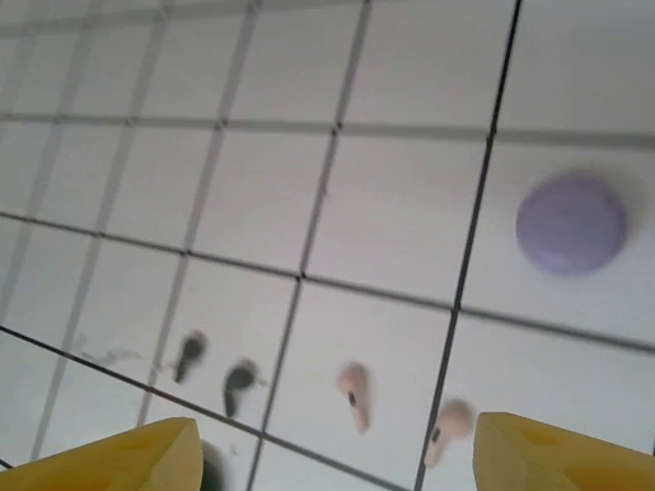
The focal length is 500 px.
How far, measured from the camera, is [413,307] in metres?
0.282

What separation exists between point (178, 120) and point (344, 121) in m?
0.149

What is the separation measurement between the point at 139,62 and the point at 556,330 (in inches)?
15.52

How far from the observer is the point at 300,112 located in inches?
13.70

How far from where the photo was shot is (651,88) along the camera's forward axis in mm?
253

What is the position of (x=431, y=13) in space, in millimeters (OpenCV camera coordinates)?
(66, -147, 319)

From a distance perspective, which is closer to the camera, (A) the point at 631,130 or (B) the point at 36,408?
(A) the point at 631,130

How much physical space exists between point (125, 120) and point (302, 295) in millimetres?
240

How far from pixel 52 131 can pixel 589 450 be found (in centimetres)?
52.3

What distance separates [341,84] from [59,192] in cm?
28.3

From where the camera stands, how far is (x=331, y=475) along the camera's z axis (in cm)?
28.1

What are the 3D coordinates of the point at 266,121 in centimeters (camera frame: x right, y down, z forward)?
(-4.4, -8.8, 36.0)

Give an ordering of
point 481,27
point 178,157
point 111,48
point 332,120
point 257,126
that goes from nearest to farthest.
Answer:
point 481,27 → point 332,120 → point 257,126 → point 178,157 → point 111,48

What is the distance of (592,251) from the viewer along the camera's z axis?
231 mm

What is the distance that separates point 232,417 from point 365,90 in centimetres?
22.7

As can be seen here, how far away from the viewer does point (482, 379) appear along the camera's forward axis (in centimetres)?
25.7

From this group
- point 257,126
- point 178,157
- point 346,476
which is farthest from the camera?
point 178,157

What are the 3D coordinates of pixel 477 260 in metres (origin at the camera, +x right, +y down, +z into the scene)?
(0.081, 0.008, 0.272)

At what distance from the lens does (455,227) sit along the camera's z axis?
11.07 inches

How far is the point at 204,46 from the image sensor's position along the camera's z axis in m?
0.407

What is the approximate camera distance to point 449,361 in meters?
0.266

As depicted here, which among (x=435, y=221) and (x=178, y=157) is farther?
(x=178, y=157)

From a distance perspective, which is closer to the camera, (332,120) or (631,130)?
(631,130)
